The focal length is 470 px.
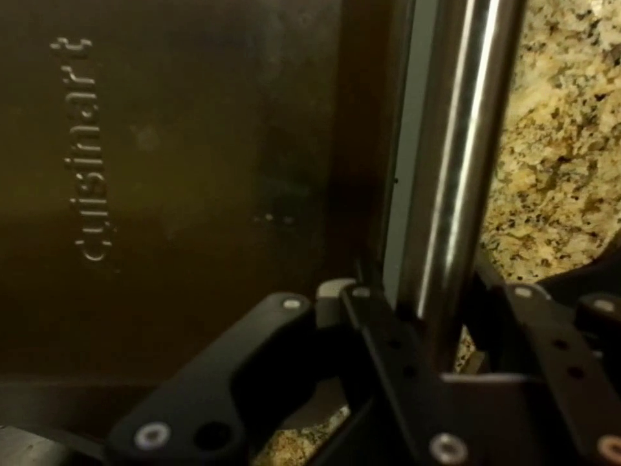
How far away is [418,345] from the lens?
97mm

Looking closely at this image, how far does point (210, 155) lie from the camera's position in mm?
162

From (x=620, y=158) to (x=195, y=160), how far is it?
0.291m

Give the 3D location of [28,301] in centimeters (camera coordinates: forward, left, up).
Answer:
(18.4, 10.6, -2.6)

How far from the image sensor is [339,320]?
0.123 metres

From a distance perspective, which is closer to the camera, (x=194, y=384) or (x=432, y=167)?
(x=194, y=384)

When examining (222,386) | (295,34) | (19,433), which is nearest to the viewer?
(222,386)

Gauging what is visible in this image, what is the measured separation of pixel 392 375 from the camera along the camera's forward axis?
8.7 cm

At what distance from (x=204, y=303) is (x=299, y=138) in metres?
0.073

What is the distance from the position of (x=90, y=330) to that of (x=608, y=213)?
33.1cm

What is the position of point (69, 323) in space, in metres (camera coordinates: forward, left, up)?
(0.188, 0.093, -0.035)

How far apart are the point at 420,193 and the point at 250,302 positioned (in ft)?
0.291

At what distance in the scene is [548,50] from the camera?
289 millimetres

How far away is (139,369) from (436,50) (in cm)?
16.6

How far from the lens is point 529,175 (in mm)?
319

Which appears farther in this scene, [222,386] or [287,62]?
[287,62]

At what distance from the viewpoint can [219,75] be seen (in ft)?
0.501

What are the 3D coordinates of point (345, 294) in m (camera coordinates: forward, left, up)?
(0.127, -0.010, -0.016)

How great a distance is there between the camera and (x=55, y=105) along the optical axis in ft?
0.510

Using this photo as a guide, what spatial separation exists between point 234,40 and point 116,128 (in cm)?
4.8

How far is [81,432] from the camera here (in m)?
0.233

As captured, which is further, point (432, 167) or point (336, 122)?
point (336, 122)

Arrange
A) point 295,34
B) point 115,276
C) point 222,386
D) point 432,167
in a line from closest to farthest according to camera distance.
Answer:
point 222,386 < point 432,167 < point 295,34 < point 115,276
